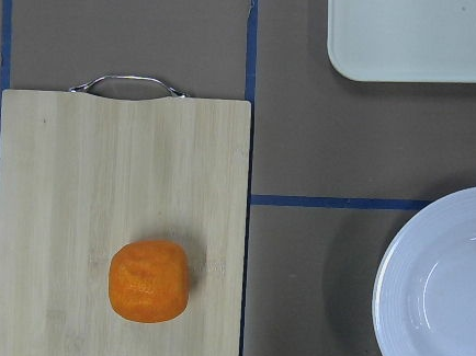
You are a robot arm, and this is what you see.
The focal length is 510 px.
How wide should I open the fingers to get around the orange at (147, 277), in inches? Round it.
3 inches
